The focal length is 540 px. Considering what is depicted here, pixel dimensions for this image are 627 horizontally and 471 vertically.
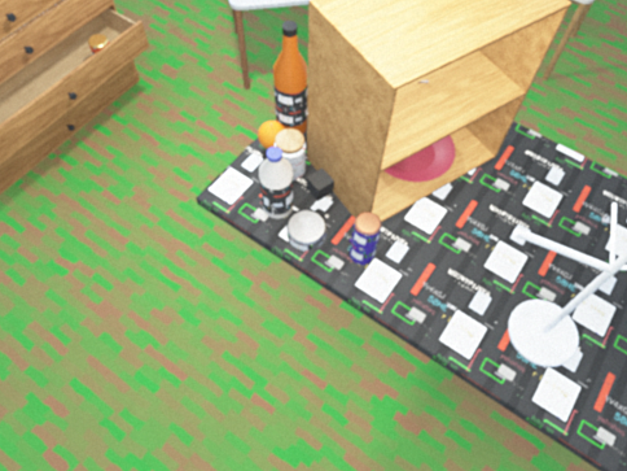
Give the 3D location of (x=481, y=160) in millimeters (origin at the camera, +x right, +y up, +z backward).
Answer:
(404, 181, -1292)

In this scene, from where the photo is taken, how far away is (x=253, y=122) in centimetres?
240.0

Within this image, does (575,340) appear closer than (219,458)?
Yes

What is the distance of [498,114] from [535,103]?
1.46 m

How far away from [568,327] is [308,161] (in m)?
0.67

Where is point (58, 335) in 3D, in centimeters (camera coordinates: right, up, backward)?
(-87.2, -34.1, -190.8)

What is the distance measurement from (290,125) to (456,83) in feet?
1.29

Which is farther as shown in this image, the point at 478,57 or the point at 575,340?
the point at 478,57

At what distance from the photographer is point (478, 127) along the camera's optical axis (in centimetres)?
130.0

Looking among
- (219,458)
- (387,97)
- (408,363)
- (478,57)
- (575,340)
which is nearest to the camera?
(387,97)

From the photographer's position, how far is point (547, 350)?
1.05m

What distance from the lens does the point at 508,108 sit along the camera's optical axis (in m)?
1.18

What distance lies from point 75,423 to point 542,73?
8.095 feet

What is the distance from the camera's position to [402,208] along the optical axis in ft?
4.00

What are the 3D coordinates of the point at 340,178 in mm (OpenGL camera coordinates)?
(58, 124, -1176)

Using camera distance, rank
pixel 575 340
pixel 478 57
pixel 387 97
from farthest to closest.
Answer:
pixel 478 57, pixel 575 340, pixel 387 97

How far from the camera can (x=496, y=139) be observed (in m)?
1.26

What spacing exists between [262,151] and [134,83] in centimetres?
144.6

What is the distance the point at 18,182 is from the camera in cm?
221.8

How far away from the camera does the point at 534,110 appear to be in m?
2.47

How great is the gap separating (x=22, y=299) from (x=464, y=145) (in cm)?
160.8

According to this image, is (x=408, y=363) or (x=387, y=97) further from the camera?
(x=408, y=363)

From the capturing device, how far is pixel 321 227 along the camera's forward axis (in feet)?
3.80
